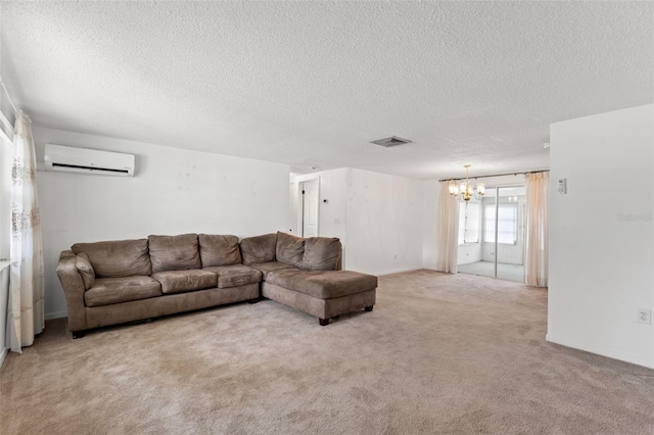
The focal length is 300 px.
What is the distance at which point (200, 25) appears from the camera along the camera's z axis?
1.62 metres

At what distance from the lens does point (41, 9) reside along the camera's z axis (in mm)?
1506

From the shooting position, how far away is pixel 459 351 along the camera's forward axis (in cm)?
280

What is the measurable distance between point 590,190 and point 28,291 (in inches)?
209

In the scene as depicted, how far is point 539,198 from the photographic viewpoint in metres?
5.75

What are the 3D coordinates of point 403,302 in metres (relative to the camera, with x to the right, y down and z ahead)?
(1.11, 1.25, 4.46)

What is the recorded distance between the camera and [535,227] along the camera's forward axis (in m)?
5.79

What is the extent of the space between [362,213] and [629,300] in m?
4.19

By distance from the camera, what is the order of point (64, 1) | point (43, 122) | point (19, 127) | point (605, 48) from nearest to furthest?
point (64, 1)
point (605, 48)
point (19, 127)
point (43, 122)

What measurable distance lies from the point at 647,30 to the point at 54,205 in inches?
214

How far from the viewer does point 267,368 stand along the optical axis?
245cm

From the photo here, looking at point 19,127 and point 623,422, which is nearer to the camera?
point 623,422

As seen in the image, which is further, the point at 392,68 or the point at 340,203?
the point at 340,203

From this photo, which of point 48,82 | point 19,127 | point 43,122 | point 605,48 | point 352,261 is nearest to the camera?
point 605,48

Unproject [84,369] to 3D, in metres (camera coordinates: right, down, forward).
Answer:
(-1.90, 1.19, 2.39)

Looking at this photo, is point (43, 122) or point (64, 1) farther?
point (43, 122)

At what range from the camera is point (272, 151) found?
466 centimetres

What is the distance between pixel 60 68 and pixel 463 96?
2.97 m

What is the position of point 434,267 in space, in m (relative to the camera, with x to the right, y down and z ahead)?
(2.64, 1.21, 7.47)

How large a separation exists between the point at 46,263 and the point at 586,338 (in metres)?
5.88

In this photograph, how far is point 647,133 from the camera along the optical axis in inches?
102

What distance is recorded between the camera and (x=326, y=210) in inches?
256

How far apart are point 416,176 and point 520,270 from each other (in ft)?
10.6
